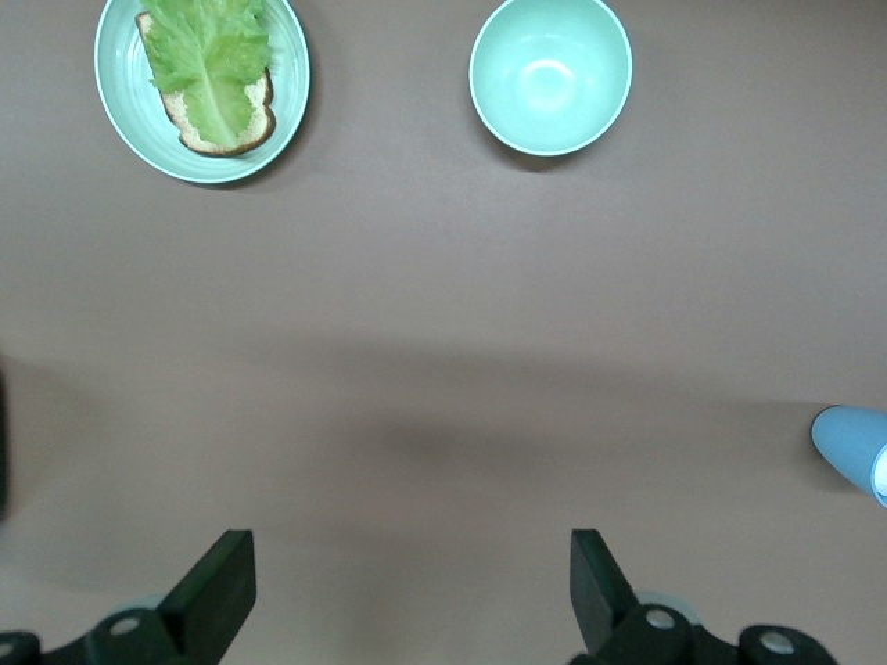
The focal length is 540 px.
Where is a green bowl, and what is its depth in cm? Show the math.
Pixel: (549, 69)
Opposite edges: (469, 78), (631, 78)
Size in the image = 631 − 469 = 162 px
True size ≈ 13.6 cm
Depth = focal length × true size / size in the image = 540 × 13.6 / 162 = 45.3 cm
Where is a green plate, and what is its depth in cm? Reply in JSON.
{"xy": [130, 100], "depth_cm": 50.2}
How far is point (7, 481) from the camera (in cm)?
59.2
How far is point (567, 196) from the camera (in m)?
0.513
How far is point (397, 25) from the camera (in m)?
0.493
